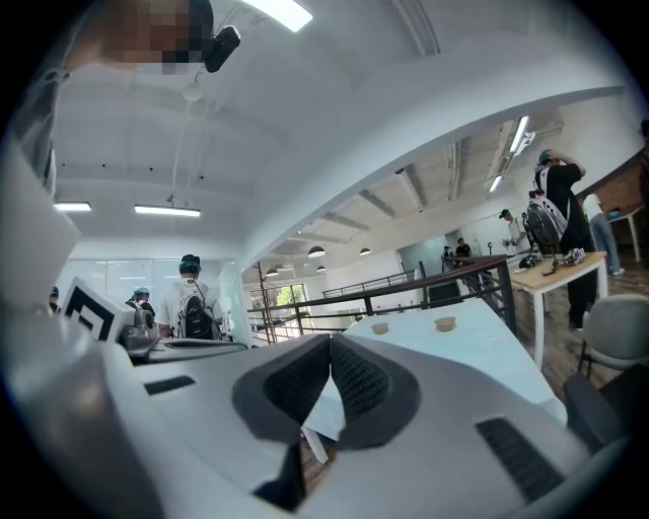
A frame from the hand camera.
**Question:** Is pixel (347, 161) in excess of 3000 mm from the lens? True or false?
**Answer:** False

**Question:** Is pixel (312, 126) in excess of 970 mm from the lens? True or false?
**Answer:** True

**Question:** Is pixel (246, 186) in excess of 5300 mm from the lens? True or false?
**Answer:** False

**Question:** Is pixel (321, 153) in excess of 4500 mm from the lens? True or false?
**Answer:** False

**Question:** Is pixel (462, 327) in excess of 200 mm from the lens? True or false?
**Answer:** True

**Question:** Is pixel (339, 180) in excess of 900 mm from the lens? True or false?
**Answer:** True

